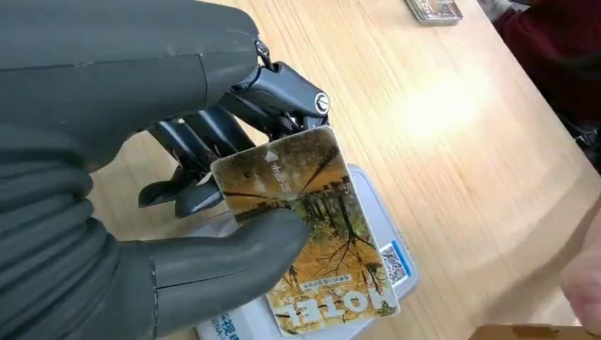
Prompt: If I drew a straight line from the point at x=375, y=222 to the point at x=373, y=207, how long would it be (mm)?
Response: Around 9mm.

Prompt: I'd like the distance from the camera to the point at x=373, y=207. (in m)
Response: Around 0.184m.

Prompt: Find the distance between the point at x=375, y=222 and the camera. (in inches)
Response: Around 7.1in.

